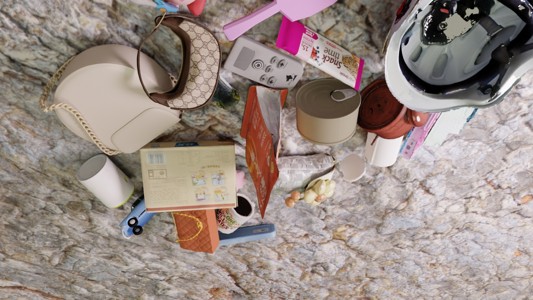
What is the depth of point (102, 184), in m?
0.852
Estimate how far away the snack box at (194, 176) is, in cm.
87.3
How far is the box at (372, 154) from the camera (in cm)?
88.6
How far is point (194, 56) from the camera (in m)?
0.639
